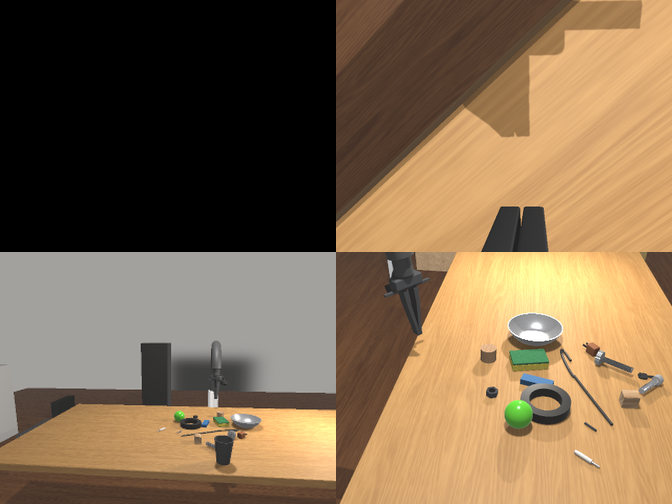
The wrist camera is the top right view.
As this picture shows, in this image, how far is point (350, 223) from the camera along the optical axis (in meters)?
0.20

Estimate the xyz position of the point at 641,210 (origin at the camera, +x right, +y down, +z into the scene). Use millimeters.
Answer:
(74, 46, 185)

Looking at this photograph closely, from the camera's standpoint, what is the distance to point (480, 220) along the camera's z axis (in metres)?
0.19

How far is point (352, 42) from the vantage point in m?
0.95

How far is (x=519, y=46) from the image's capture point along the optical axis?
0.540 feet

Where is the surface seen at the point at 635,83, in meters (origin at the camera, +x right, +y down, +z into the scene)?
(0.060, -0.019, 0.158)

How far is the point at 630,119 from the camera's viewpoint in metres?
0.17

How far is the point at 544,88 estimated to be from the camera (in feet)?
0.53

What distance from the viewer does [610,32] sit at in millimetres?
149

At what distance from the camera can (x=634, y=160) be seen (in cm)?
17.3

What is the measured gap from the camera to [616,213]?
0.19m

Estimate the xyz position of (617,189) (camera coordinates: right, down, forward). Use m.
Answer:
(0.059, 0.033, 0.181)
